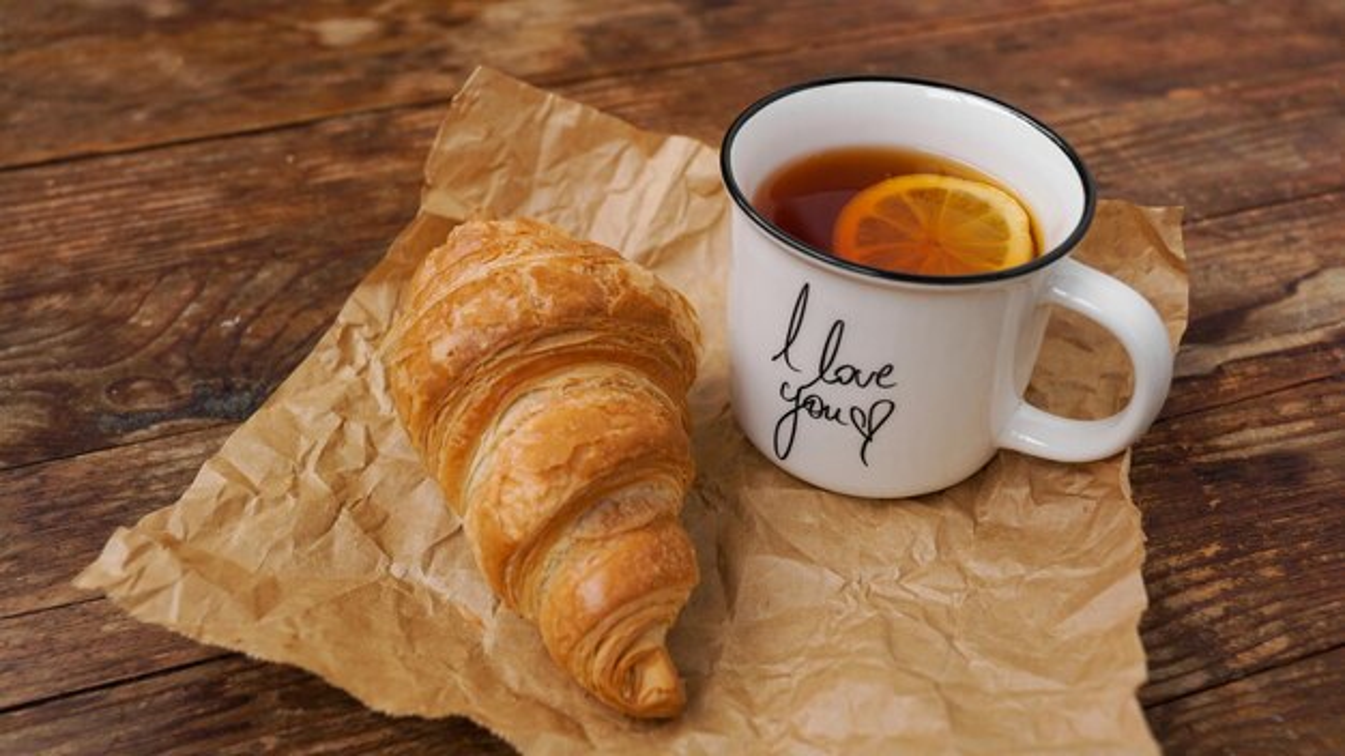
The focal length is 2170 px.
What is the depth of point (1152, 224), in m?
0.594
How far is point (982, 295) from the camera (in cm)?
48.6
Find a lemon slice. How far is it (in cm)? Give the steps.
Pixel: (933, 226)
Opposite edges: (836, 224), (1030, 230)
Span in pixels = sqrt((1030 - 836)^2 + (230 - 224)^2) = 194 px
Actual span ≈ 4.6 cm
Distance = focal length * actual span / span in pixels = 2170 * 4.6 / 194 = 51.5 cm
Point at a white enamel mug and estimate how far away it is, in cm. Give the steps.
Pixel: (905, 331)
Opposite edges: (733, 125), (1086, 460)
Span in pixels = sqrt((1086 - 733)^2 + (460 - 125)^2) = 487 px
Actual span ≈ 11.6 cm
Distance = focal length * actual span / span in pixels = 2170 * 11.6 / 487 = 51.7 cm
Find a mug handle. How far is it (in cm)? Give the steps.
Pixel: (1144, 364)
Opposite edges: (1068, 460), (1129, 286)
Span in pixels = sqrt((1129 - 1068)^2 + (460 - 286)^2) = 184 px
Actual span ≈ 4.3 cm
Distance = focal length * actual span / span in pixels = 2170 * 4.3 / 184 = 50.7 cm
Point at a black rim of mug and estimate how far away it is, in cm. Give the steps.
Pixel: (892, 273)
Opposite edges: (720, 157), (1090, 217)
Span in pixels = sqrt((1090 - 720)^2 + (217 - 157)^2) = 375 px
Actual span ≈ 8.7 cm
Distance = focal length * actual span / span in pixels = 2170 * 8.7 / 375 = 50.3 cm
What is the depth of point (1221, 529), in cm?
52.9
